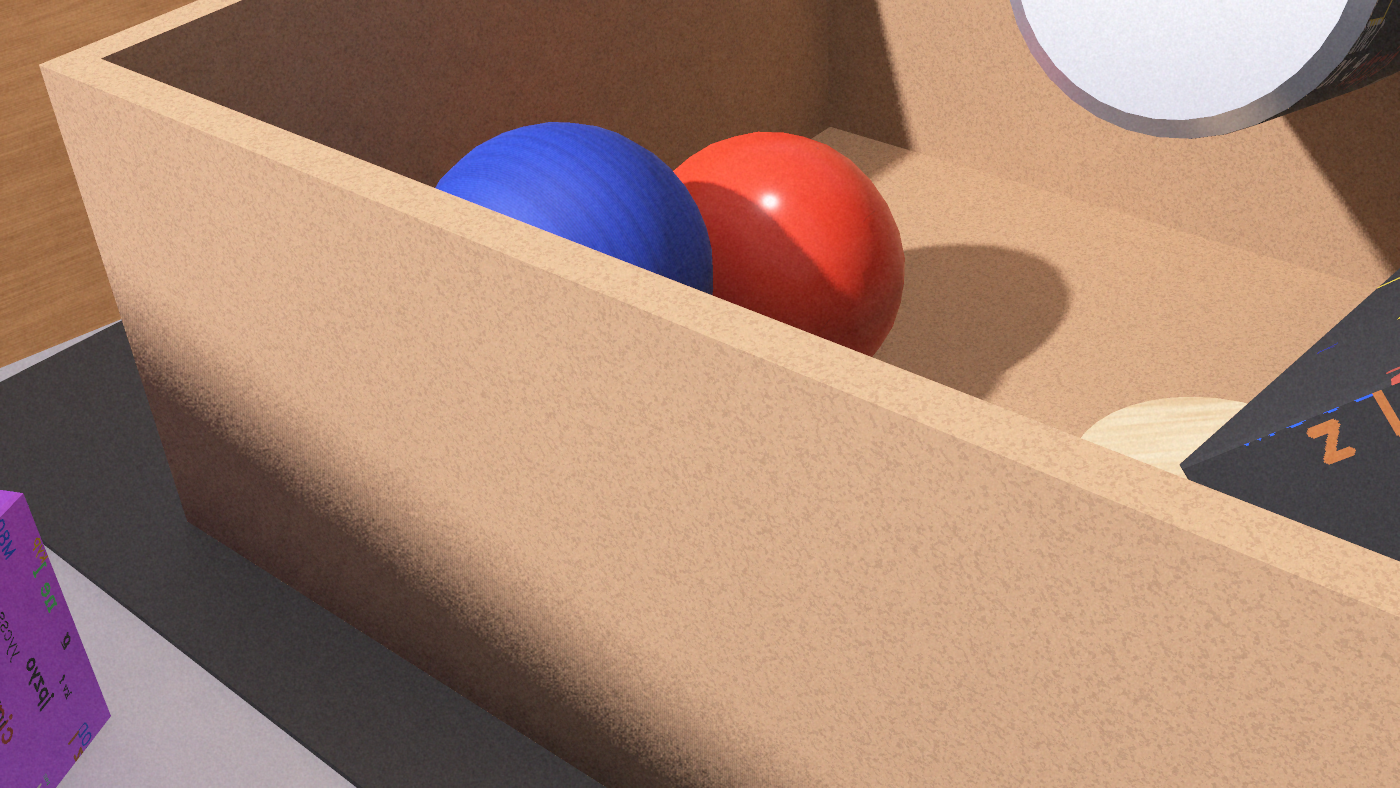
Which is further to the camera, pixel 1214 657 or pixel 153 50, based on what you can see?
pixel 153 50

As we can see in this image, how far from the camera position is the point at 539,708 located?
326mm

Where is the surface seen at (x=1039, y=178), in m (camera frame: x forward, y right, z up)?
(0.500, 0.103, 0.065)

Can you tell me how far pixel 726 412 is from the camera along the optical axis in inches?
9.45

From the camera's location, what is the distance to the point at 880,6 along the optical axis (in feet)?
1.665

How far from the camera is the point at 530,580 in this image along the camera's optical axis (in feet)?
0.995

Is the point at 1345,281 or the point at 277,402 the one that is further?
the point at 1345,281

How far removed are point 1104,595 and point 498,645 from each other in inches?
5.92

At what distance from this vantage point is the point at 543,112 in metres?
0.438

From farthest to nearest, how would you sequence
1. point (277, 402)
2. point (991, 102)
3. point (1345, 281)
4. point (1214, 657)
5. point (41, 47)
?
point (41, 47)
point (991, 102)
point (1345, 281)
point (277, 402)
point (1214, 657)

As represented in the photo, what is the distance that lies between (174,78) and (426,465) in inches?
4.25

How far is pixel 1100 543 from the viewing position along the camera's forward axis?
203 millimetres

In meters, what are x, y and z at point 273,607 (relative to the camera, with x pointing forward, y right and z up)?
(0.374, -0.097, -0.049)

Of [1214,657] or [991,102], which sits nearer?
[1214,657]

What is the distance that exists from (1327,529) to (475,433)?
0.143 m

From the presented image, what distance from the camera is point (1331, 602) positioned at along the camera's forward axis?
0.605ft

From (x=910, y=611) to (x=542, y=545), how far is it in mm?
83

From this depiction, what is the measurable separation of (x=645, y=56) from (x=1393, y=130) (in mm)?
199

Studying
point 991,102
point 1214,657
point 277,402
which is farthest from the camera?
point 991,102

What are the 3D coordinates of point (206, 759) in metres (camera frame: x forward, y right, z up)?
(0.340, -0.102, -0.075)

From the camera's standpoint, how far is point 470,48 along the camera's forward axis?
41.0 cm

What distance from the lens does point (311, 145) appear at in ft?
0.964

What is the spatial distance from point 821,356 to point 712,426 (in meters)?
0.024
